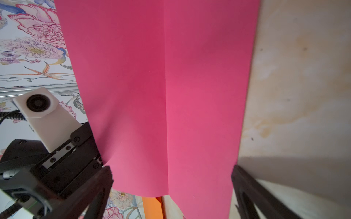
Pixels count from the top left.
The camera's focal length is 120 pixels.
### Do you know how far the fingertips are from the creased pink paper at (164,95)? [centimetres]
8.3 cm

